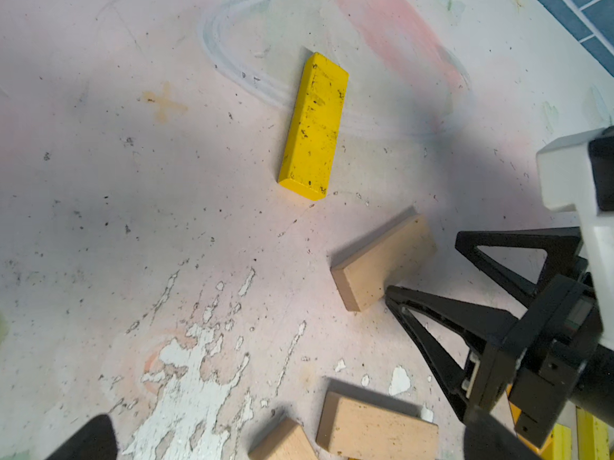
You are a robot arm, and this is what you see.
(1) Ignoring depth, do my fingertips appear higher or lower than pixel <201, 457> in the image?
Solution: higher
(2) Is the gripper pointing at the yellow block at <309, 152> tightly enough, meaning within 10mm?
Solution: no
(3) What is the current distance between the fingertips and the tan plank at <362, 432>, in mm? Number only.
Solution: 147
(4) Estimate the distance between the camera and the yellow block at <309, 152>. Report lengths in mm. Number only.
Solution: 226
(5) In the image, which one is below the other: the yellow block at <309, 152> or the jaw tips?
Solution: the jaw tips
